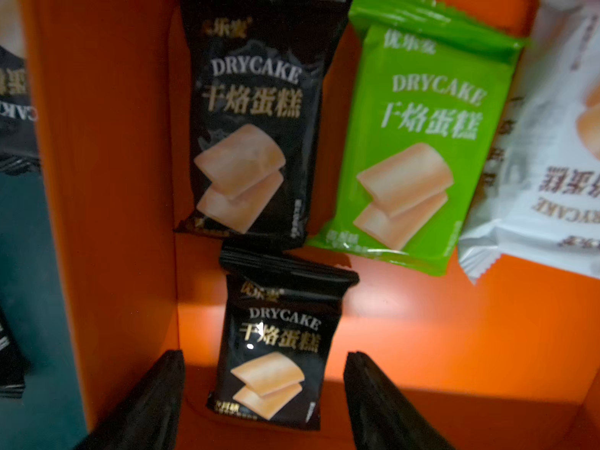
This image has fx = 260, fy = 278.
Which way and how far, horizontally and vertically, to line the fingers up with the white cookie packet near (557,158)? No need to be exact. 86 millimeters to the right, then 70 millimeters up
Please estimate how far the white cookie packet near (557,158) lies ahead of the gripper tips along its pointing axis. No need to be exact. Roughly 13 millimeters
